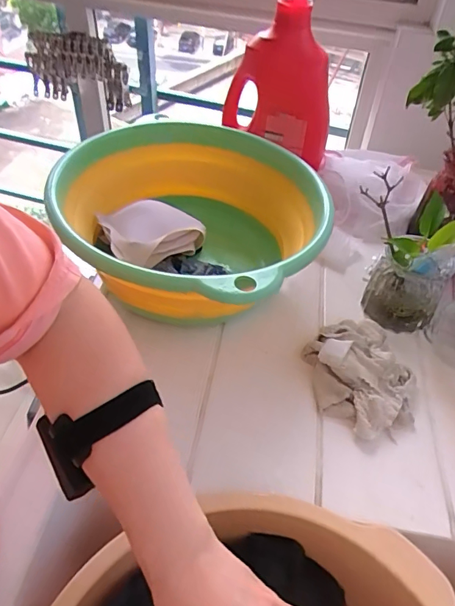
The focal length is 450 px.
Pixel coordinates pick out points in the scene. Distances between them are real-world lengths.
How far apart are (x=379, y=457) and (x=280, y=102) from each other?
589 millimetres

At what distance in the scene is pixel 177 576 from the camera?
0.978 feet

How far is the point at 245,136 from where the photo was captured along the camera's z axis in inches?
27.38

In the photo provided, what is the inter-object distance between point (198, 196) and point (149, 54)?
2.632 feet

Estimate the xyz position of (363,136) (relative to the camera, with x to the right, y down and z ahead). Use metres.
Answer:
(0.334, -0.407, 1.100)

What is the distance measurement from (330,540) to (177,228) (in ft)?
1.339

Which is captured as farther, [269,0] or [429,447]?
[269,0]

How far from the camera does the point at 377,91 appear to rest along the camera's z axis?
1.006m

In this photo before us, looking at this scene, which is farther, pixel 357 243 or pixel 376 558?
pixel 357 243

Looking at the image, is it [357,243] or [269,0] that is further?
[269,0]

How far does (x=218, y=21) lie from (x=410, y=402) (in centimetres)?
96.5

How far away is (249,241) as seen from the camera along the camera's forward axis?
2.355 feet

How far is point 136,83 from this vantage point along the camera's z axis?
140.9cm

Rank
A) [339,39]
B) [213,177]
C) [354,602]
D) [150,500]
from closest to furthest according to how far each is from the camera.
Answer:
[150,500]
[354,602]
[213,177]
[339,39]

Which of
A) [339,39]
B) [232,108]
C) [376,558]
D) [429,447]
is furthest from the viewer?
[339,39]

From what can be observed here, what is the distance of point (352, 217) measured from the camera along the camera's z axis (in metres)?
0.782

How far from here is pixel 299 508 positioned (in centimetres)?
43.4

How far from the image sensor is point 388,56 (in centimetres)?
98.4

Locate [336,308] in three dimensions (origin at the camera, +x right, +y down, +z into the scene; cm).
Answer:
(16.0, 0.8, 65.9)

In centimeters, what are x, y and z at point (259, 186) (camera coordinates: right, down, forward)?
(5.1, -18.6, 71.5)

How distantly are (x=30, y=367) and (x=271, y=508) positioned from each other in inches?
10.27

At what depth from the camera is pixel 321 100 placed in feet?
2.537

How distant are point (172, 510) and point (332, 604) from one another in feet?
0.898
